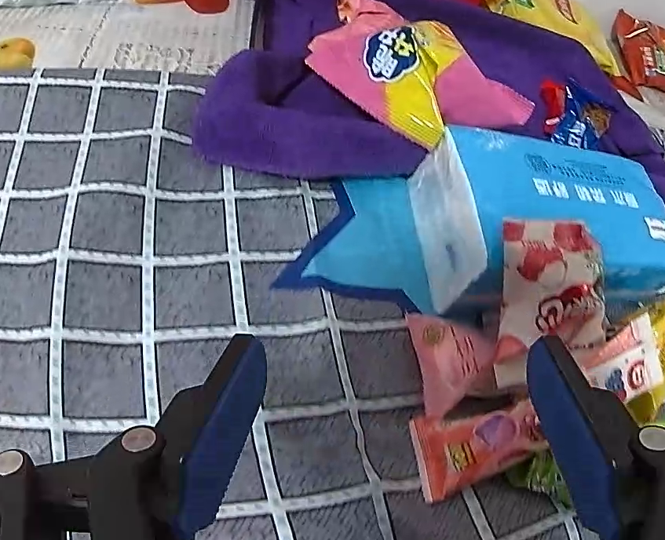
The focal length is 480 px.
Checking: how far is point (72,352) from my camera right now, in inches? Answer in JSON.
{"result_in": 7.3}
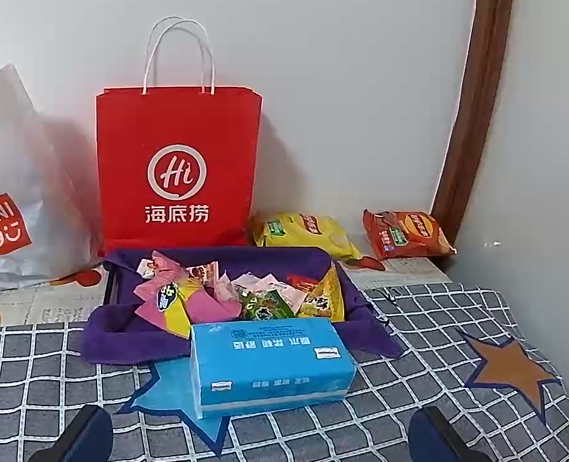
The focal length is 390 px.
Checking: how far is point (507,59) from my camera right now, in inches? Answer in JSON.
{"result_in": 25.7}
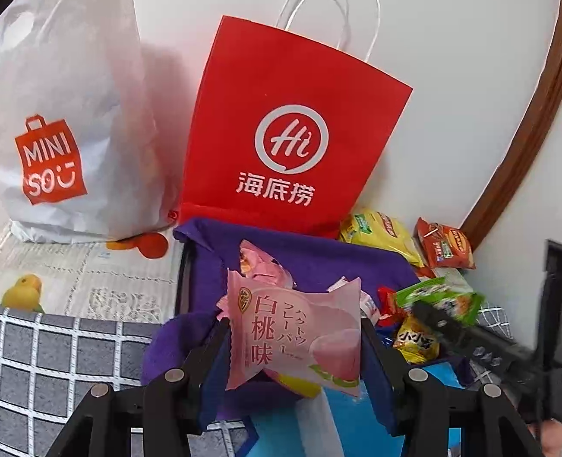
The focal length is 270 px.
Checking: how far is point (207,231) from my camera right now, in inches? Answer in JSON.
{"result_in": 12.3}
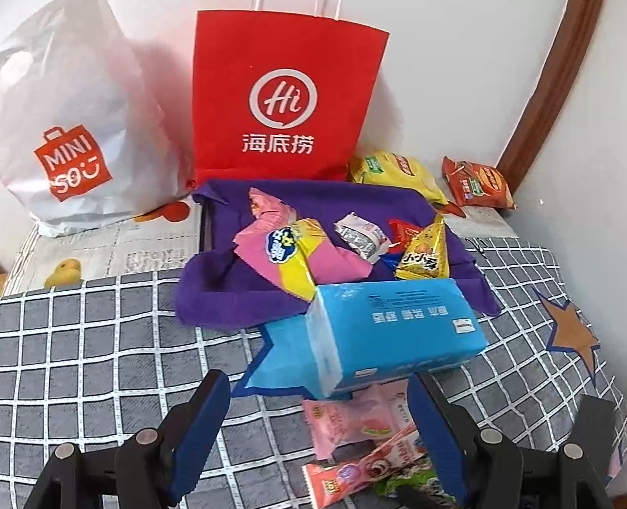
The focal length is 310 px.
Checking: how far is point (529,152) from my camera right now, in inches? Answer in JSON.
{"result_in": 22.9}
